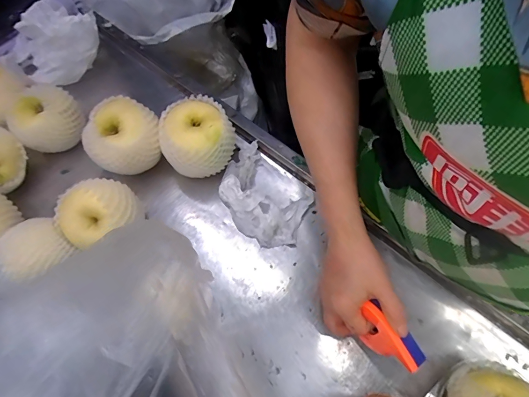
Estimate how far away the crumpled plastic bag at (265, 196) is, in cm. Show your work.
Edge pixels: (222, 177), (296, 242)
Real size ≈ 13.7 cm
Size in pixels = √((296 - 222)² + (242 - 177)²) = 98 px
Focal length ≈ 350 px
Depth = focal length · real size / size in pixels = 350 · 13.7 / 98 = 48.9 cm
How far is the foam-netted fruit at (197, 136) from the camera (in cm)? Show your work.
Edge pixels: (199, 94), (199, 178)
Real size ≈ 11.7 cm
Size in pixels = 178 - 94 = 84 px
Depth = focal length · real size / size in pixels = 350 · 11.7 / 84 = 48.7 cm
